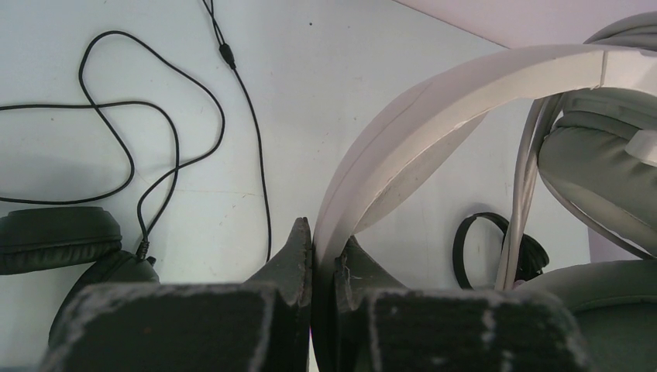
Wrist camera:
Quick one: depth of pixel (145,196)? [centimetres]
37.1 cm.
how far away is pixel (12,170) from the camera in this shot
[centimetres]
35.2 cm.
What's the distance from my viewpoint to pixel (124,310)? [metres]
0.033 m.
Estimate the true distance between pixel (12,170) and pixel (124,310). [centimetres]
45.2 cm.
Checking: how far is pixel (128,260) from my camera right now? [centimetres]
32.0 cm.
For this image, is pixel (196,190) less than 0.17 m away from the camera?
No.
